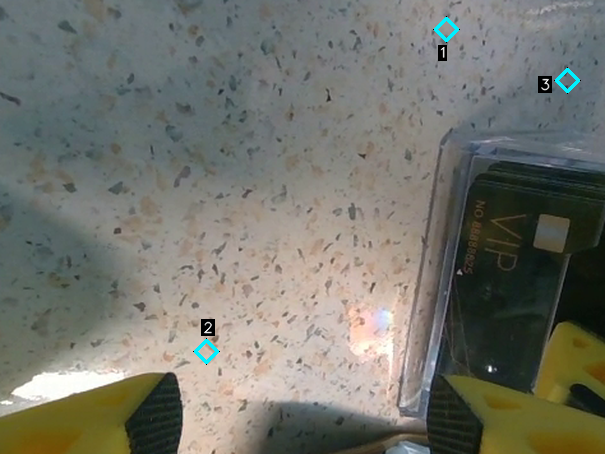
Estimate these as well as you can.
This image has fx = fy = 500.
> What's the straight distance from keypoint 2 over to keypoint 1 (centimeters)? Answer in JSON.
{"estimate_cm": 11.2}
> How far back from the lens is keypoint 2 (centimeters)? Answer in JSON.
{"estimate_cm": 12.2}
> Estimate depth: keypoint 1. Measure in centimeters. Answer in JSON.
{"estimate_cm": 14.5}
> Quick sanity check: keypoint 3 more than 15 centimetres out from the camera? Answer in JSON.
{"estimate": true}
